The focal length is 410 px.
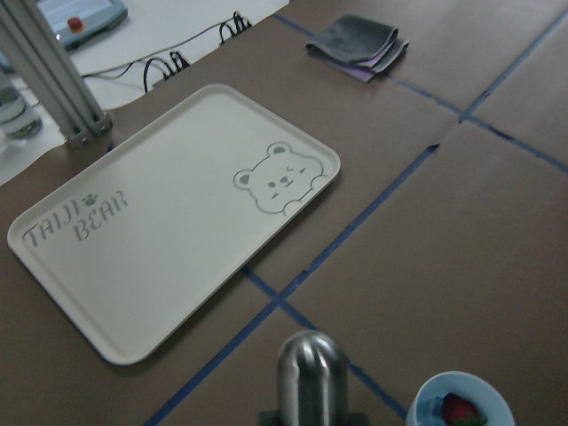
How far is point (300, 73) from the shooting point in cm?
64.5

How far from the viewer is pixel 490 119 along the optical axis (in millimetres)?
577

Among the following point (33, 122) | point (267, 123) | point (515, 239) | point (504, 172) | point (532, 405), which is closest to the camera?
point (532, 405)

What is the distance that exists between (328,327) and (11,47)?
1.572 ft

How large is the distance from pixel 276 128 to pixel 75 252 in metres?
0.308

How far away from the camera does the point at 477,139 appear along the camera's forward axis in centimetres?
56.0

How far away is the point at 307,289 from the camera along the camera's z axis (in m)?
0.465

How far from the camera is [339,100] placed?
610 mm

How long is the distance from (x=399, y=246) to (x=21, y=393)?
0.438 metres

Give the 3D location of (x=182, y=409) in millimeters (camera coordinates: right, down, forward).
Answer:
(-101, 194, 409)

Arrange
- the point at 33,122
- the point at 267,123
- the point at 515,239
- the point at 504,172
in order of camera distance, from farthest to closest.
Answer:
1. the point at 33,122
2. the point at 267,123
3. the point at 504,172
4. the point at 515,239

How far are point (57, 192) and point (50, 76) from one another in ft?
0.483

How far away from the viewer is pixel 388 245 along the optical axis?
48.7 cm

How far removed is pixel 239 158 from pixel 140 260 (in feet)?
0.608

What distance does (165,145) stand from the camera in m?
0.582

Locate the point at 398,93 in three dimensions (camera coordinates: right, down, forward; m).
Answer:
(0.169, -0.180, 0.612)

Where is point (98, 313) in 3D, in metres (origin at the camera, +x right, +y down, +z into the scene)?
(-0.207, 0.111, 0.460)

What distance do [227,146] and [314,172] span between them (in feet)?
0.422

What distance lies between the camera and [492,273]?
18.25 inches

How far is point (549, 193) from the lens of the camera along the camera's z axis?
0.512 m

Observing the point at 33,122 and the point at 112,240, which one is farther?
the point at 33,122

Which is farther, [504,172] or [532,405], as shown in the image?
[504,172]

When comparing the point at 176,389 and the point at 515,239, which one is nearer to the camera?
the point at 176,389
